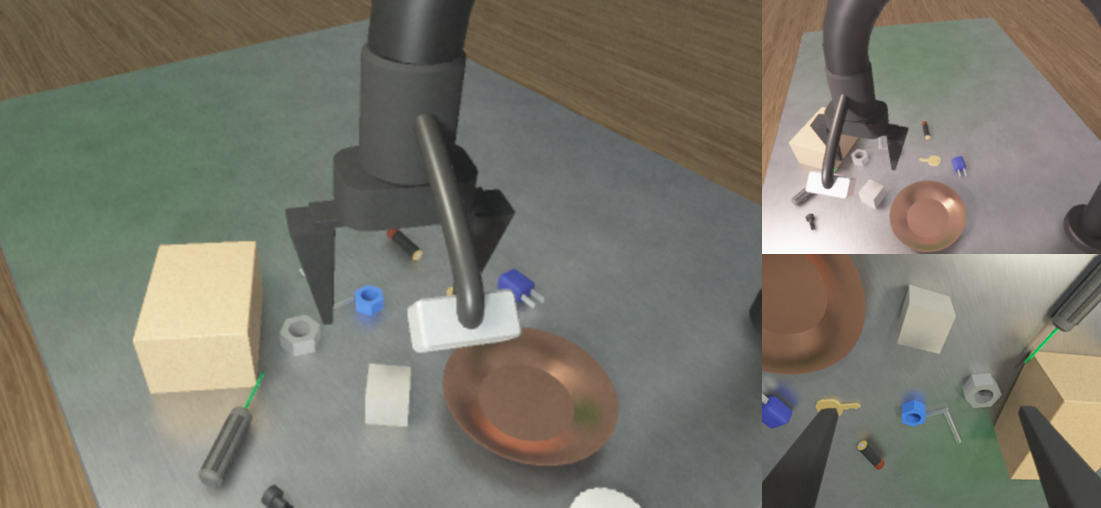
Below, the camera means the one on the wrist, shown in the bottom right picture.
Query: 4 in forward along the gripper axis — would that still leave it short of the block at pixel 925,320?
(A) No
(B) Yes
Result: A
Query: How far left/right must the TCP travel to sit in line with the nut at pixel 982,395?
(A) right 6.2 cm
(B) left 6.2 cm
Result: A
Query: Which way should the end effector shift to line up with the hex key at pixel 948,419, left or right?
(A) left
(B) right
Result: B
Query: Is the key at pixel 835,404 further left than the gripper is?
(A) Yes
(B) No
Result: A
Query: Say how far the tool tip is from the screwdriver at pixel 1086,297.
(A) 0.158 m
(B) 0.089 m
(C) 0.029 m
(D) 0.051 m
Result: A
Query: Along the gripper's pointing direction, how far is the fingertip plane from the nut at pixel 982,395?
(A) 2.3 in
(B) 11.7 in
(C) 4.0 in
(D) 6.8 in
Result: C
